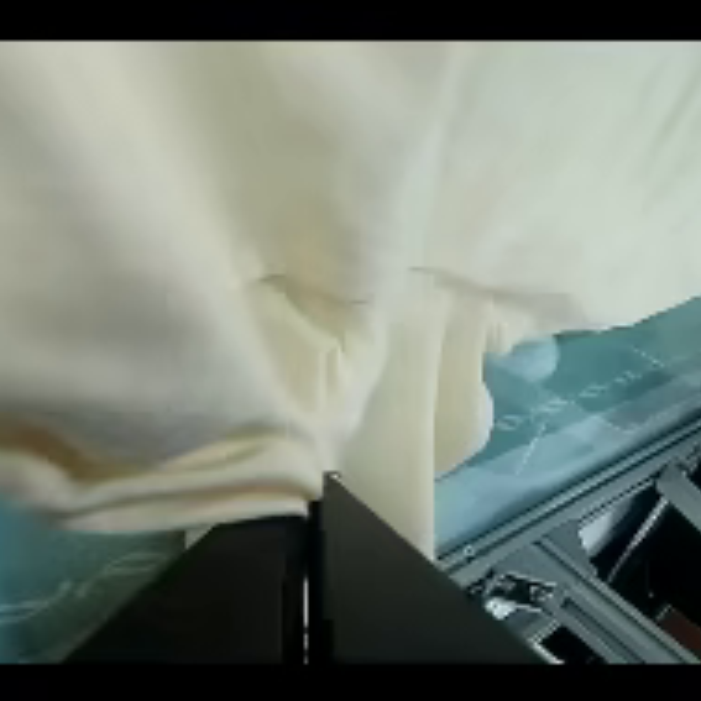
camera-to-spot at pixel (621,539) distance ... 60 cm
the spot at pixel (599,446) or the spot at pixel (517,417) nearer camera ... the spot at pixel (517,417)
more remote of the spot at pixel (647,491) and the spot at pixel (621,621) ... the spot at pixel (647,491)
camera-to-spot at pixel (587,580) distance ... 41 cm
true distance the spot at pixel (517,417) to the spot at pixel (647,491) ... 26 cm
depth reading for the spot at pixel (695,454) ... 56 cm
